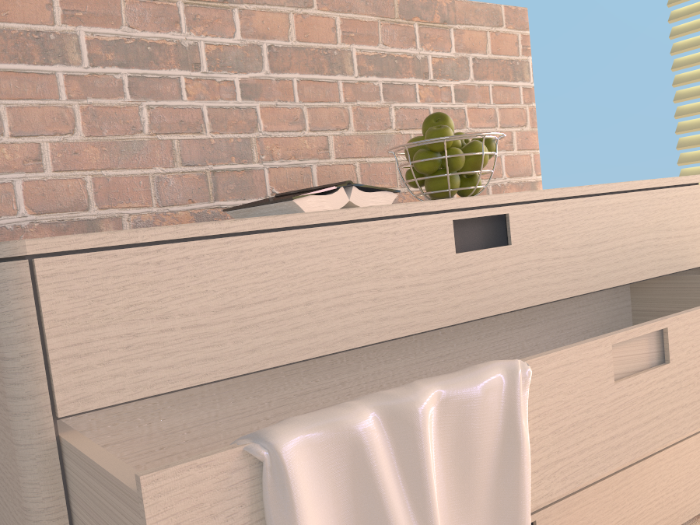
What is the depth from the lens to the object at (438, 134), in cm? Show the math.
Edge pixels: (424, 135), (453, 135)
True size across the line of sight ≈ 4.7 cm
Size in the image = 453 − 424 = 29 px
Focal length ≈ 690 px
Distance from the camera = focal length × true size / size in the image = 690 × 4.7 / 29 = 111.8 cm
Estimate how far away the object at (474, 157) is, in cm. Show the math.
Edge pixels: (474, 139), (474, 171)
True size across the line of sight ≈ 5.2 cm
Size in the image = 171 − 139 = 32 px
Distance from the camera = focal length × true size / size in the image = 690 × 5.2 / 32 = 112.1 cm
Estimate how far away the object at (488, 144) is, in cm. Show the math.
Edge pixels: (470, 143), (496, 143)
True size across the line of sight ≈ 4.4 cm
Size in the image = 496 − 470 = 26 px
Distance from the camera = focal length × true size / size in the image = 690 × 4.4 / 26 = 116.8 cm
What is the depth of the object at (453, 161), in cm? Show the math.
Edge pixels: (453, 147), (453, 171)
True size across the line of sight ≈ 3.9 cm
Size in the image = 171 − 147 = 24 px
Distance from the camera = focal length × true size / size in the image = 690 × 3.9 / 24 = 112.1 cm
